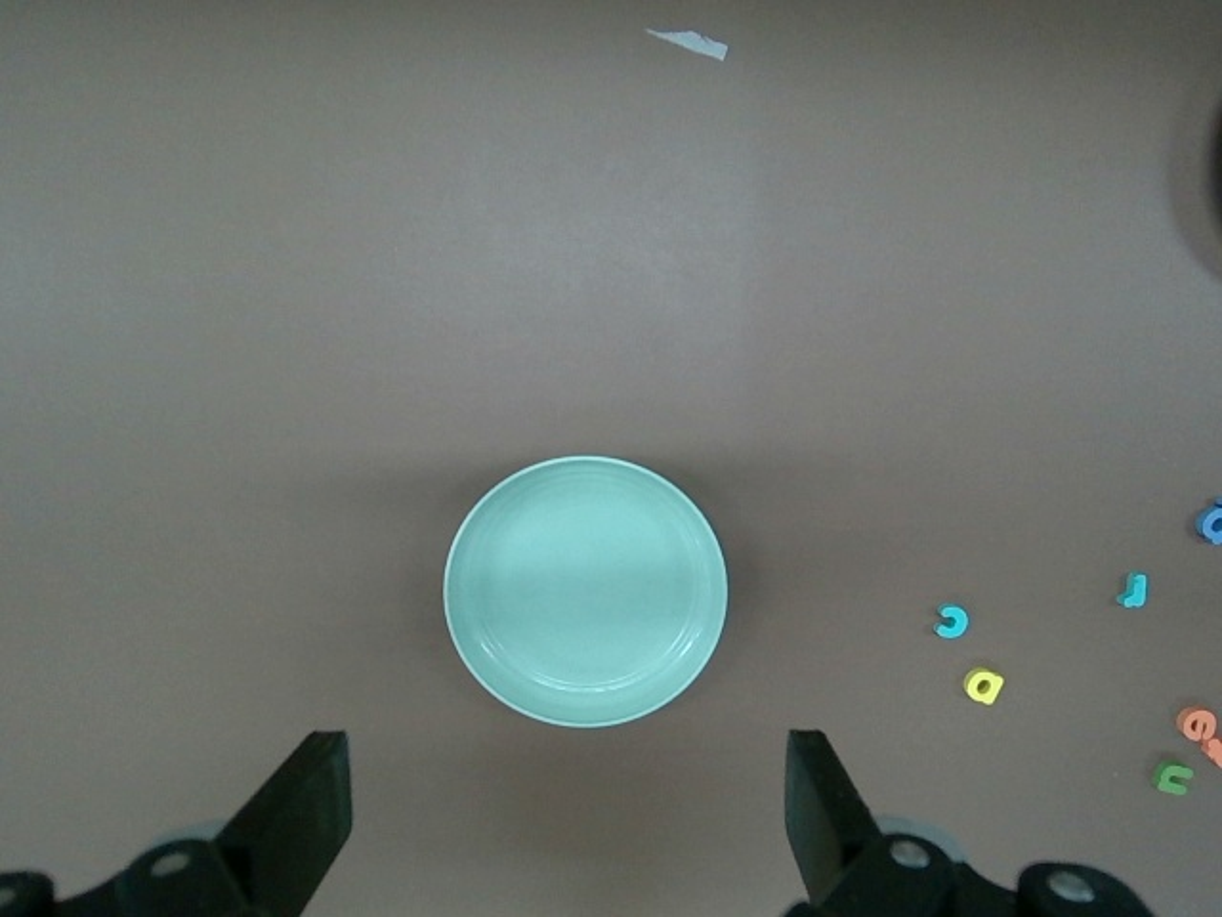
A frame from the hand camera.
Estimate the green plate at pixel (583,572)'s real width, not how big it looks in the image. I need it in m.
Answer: 0.196 meters
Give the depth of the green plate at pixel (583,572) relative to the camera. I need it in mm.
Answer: 533 millimeters
